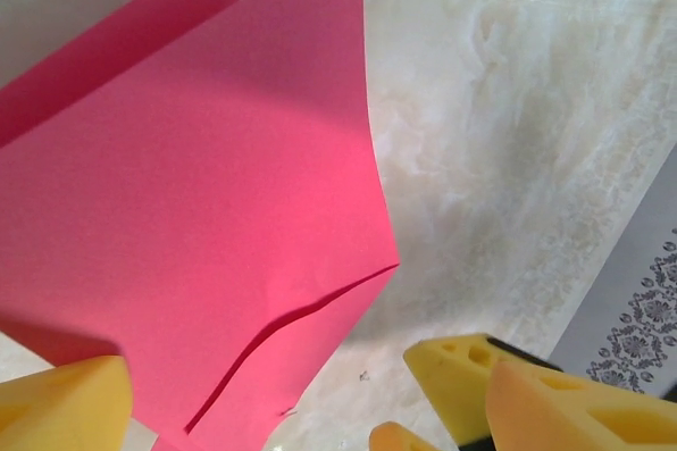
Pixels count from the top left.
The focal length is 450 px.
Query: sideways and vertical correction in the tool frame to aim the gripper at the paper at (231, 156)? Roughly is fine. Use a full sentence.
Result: The alignment correction needed for the paper at (231, 156) in the gripper's own frame is 2 cm left and 4 cm up.
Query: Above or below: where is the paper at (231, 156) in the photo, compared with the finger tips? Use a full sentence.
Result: The paper at (231, 156) appears above the finger tips in the photo.
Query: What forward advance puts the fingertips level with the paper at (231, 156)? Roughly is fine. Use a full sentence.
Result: The remaining forward travel before the fingers are even with the paper at (231, 156) is 3 cm.
